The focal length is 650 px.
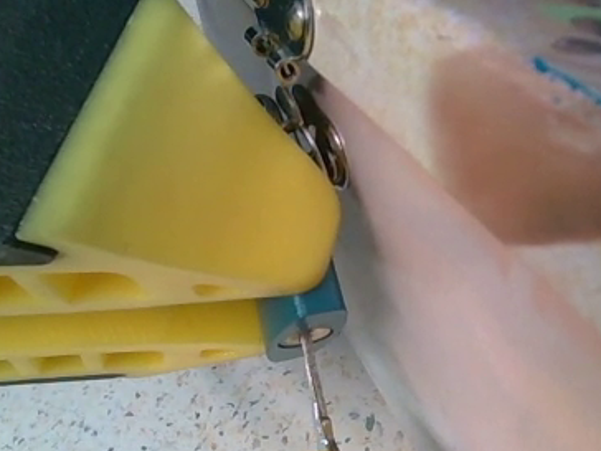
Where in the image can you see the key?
(322, 420)

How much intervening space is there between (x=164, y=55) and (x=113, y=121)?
11 millimetres

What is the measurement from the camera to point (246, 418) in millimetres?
207

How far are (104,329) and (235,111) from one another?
38 millimetres

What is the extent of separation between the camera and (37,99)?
71 mm

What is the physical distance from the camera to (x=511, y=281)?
59mm

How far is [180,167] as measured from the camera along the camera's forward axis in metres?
0.076

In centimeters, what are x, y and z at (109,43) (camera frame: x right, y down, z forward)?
(-2.2, -2.1, 7.6)

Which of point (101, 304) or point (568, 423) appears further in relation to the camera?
point (101, 304)

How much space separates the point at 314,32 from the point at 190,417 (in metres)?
0.169

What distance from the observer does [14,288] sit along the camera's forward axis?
0.245 feet

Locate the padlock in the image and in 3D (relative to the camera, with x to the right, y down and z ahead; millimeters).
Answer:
[311,318], at (2, 13, 93)

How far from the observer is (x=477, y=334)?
0.071 meters

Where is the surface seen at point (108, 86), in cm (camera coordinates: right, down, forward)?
(-2.1, -1.5, 7.3)

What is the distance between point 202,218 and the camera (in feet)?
0.254

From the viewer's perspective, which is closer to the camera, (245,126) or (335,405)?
(245,126)

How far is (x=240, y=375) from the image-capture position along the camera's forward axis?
0.723 ft

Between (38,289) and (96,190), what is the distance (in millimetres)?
14

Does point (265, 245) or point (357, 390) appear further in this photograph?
point (357, 390)
